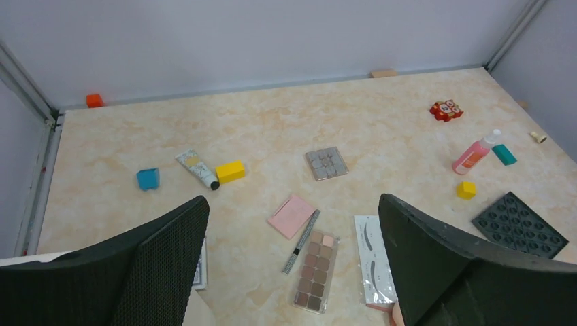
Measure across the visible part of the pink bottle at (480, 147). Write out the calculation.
True span ≈ 12.4 cm
Edges: (455, 172), (499, 130)
Span in the image = √((499 − 455)² + (172 − 130)²) = 61 px
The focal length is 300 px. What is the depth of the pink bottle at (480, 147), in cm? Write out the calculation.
Depth = focal length × true span ÷ span in the image = 300 × 12.4 ÷ 61 = 61.0 cm
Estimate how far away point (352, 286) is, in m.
0.476
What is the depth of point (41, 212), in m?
0.508
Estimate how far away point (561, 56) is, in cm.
73.7
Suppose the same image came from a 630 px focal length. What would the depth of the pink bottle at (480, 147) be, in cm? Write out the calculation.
Depth = focal length × true span ÷ span in the image = 630 × 12.4 ÷ 61 = 128.1 cm
